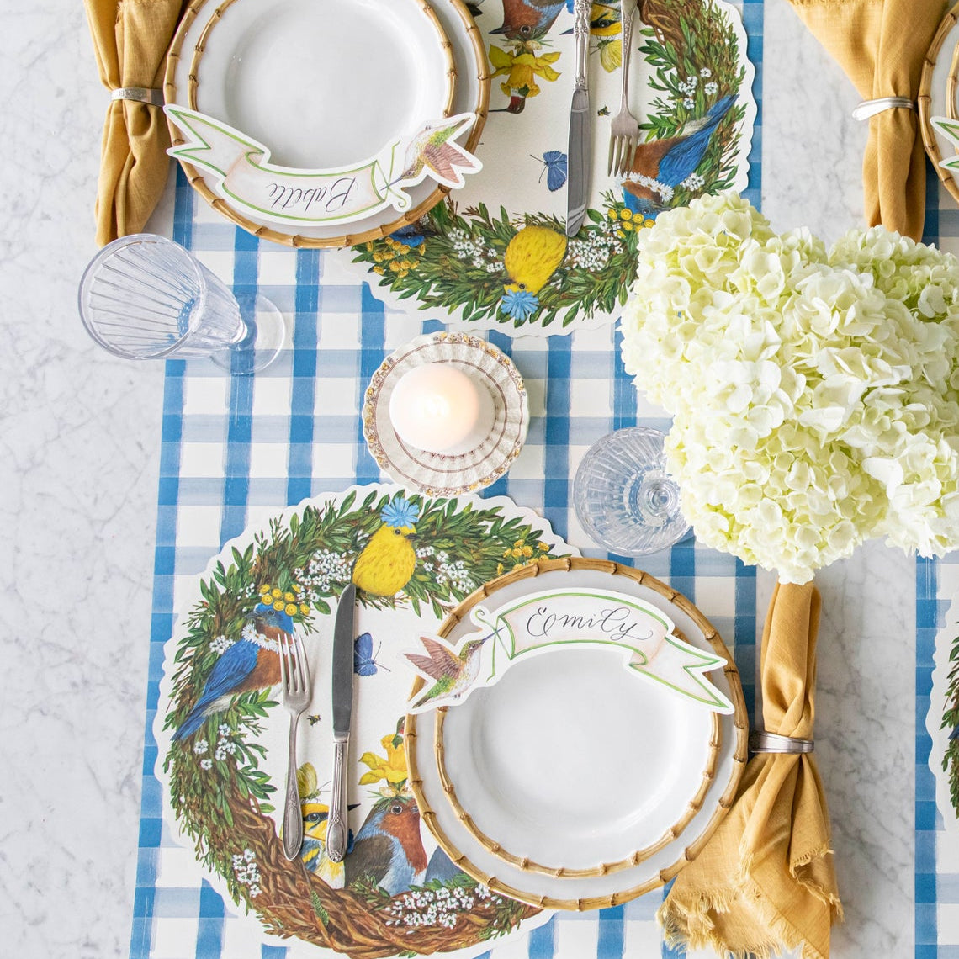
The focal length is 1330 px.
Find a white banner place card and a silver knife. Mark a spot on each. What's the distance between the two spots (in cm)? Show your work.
White banner place card: at (565, 629), depth ~ 109.2 cm
Silver knife: at (341, 723), depth ~ 111.8 cm
Difference across the image ~ 20.4 cm
Depth difference = 111.8 - 109.2 = 2.6 cm
Total distance = sqrt(difference across the image**2 + depth difference**2) = sqrt(20.4**2 + 2.6**2) = 20.6 cm
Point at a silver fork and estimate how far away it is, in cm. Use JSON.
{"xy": [296, 707], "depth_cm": 113.0}
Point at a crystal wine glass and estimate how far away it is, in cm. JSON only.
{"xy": [175, 308], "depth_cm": 110.7}
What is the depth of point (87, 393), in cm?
117.6
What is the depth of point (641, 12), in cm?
114.9
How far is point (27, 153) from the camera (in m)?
1.184
